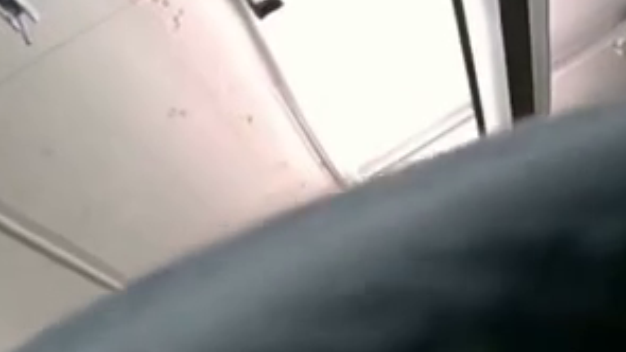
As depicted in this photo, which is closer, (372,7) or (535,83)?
(535,83)

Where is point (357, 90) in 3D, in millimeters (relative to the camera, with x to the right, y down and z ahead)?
(169, -306, 2522)

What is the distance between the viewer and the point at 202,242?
279.5 centimetres

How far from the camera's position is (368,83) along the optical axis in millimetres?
2530

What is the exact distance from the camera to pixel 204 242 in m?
2.802

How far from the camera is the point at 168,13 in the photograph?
2.049 meters

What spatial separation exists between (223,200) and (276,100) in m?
0.475

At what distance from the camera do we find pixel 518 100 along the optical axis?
1.528 metres

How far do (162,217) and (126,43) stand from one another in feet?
2.465

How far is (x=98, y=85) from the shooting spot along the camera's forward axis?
2135 millimetres

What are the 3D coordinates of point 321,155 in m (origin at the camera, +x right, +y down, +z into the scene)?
(0.042, -0.072, 2.694)

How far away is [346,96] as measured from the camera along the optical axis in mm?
2529

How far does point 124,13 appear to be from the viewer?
200.3 cm

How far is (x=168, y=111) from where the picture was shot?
2297 mm

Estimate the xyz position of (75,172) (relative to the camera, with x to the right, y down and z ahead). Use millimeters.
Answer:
(-748, -2, 2319)

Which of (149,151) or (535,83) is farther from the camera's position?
(149,151)

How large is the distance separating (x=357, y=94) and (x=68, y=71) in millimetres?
968

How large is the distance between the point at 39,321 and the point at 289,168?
3.614 feet

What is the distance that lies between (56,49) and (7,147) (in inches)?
14.20

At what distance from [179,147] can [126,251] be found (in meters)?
0.507
